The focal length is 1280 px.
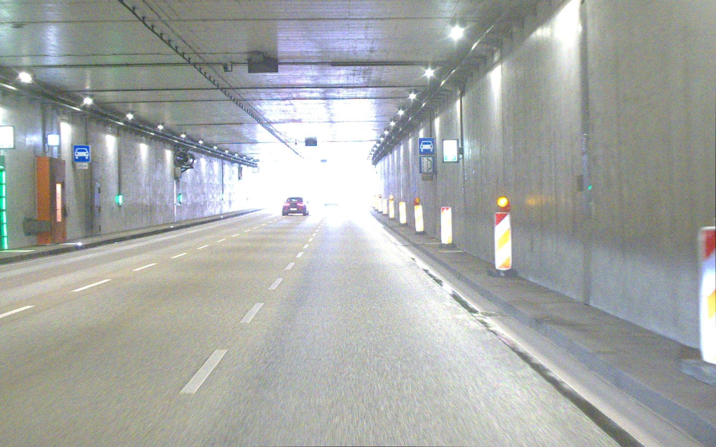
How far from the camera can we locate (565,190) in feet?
63.4

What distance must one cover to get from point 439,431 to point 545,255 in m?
13.2

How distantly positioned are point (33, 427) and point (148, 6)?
52.5 feet

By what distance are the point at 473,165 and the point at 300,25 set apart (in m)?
9.68

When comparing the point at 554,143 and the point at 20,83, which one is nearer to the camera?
the point at 554,143

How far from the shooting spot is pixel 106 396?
1019 centimetres

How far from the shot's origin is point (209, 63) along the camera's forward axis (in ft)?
113

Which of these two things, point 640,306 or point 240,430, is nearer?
point 240,430

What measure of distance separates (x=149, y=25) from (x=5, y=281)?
6.15 m

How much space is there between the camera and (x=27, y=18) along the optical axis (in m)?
24.9

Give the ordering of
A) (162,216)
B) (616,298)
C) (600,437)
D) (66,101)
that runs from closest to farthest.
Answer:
(600,437) → (616,298) → (66,101) → (162,216)

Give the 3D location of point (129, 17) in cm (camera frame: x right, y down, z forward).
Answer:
(-444, -393, 2507)

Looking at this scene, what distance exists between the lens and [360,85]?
41.8 meters

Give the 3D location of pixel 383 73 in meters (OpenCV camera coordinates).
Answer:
(0.82, -4.30, 37.95)

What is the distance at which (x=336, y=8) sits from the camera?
24269 mm

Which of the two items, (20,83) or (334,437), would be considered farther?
(20,83)

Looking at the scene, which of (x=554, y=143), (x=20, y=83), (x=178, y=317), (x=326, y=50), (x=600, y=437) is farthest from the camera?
(x=20, y=83)

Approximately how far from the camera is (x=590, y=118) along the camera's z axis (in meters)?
17.1

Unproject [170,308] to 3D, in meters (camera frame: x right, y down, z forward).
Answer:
(-2.57, 1.24, 17.73)

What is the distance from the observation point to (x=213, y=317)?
16.5 metres

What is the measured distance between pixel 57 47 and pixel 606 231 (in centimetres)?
1751

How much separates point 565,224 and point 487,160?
37.4 ft

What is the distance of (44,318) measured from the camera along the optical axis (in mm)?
16348
